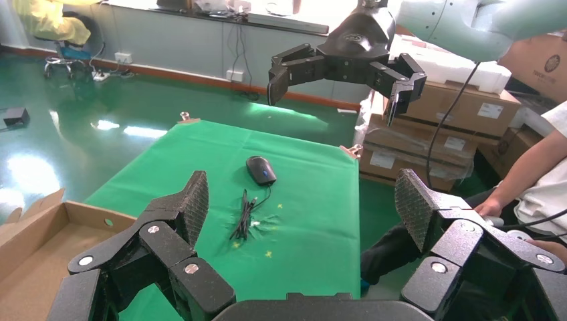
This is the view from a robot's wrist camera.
Question: Measure the width of the mouse at (260, 168) from the image.
Answer: 5.8 centimetres

